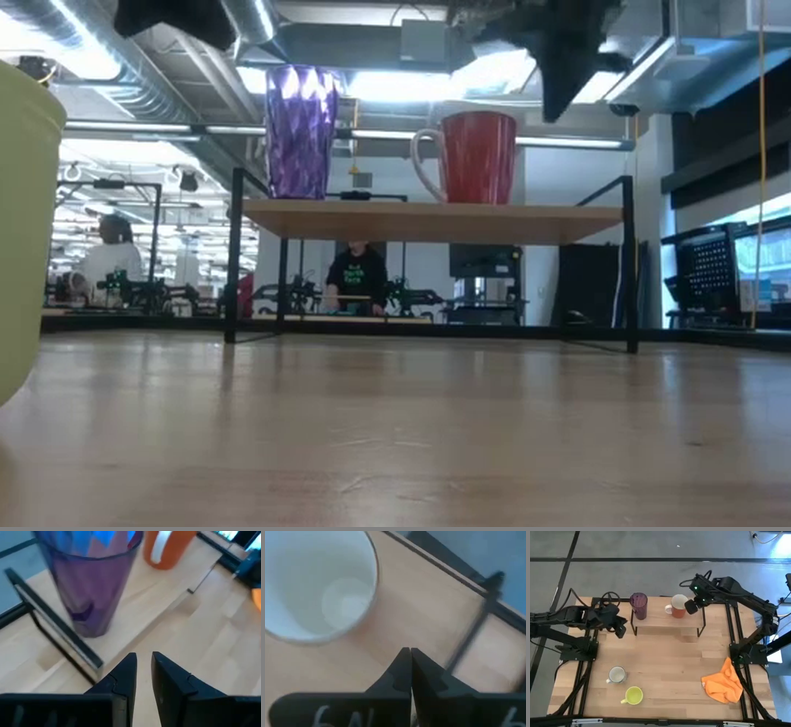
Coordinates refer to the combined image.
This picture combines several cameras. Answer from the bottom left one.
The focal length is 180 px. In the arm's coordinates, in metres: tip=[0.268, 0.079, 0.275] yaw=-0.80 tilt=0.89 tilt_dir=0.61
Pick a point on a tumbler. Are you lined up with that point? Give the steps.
Tumbler: pixel (90, 580)
Spot straight below the gripper: (106, 711)
Error right in the image ~ -0.041 m
Error up in the image ~ 0.073 m
Image right, in the arm's axes = (cos(yaw), sin(yaw)) = (cos(-0.80), sin(-0.80)) = (0.697, -0.717)
Image up, in the arm's axes = (-sin(yaw), cos(yaw)) = (0.717, 0.697)
Move = error right * image right + error up * image up = -0.041 * (0.697, -0.717) + 0.073 * (0.717, 0.697) = (0.024, 0.080) m
New position = tip + move = (0.268, 0.079) + (0.024, 0.080) = (0.292, 0.159) m
Distance to move = sqrt(0.024**2 + 0.080**2) = 0.084 m
Lined up (within 0.02 m)? 0.084 >= 0.02, so no
